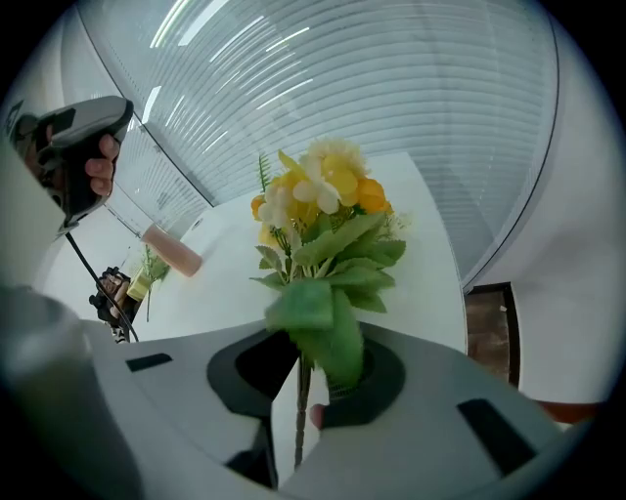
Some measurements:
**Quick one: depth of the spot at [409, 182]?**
0.193 metres

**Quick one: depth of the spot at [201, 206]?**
0.583 metres

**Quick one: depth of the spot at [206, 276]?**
0.249 metres

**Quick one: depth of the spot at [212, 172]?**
0.416 metres

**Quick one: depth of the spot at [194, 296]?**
0.230 metres

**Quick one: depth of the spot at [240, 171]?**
0.396 metres

